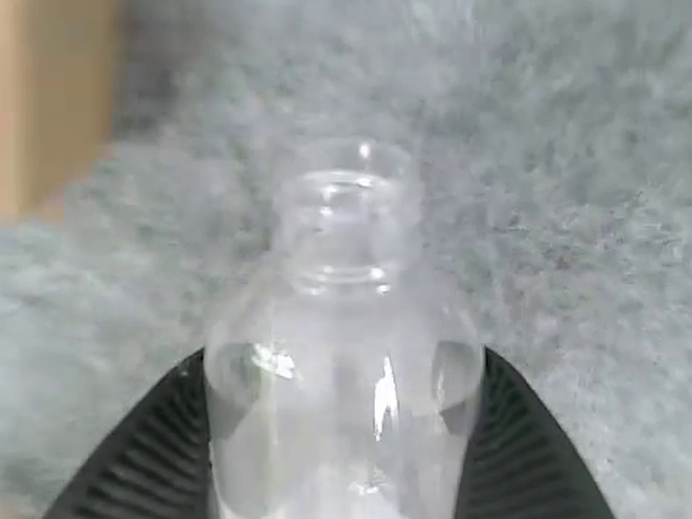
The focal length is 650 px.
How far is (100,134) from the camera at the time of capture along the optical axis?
177 mm

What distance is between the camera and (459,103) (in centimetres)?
16.9

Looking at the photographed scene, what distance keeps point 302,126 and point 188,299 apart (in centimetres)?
6.7

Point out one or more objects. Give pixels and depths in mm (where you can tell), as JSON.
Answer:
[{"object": "clear bottle", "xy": [336, 338]}, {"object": "box wall", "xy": [33, 49], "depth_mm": 132}]

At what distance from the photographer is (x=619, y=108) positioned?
167mm

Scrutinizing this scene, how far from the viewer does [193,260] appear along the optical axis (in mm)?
197

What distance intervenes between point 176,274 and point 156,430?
0.100 meters

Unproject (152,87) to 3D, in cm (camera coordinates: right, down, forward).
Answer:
(-5.1, -4.5, 17.4)

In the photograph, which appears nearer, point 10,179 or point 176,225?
point 10,179

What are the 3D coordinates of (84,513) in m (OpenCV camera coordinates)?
(-0.034, 0.033, 0.086)

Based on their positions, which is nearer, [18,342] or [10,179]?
[10,179]

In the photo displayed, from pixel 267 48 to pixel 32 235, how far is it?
0.300 feet

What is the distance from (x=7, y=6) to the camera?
12.1cm

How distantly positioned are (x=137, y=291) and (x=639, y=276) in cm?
15.1

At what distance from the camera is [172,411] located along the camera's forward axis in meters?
0.109

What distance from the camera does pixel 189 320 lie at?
0.679 feet

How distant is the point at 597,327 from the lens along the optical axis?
198 mm
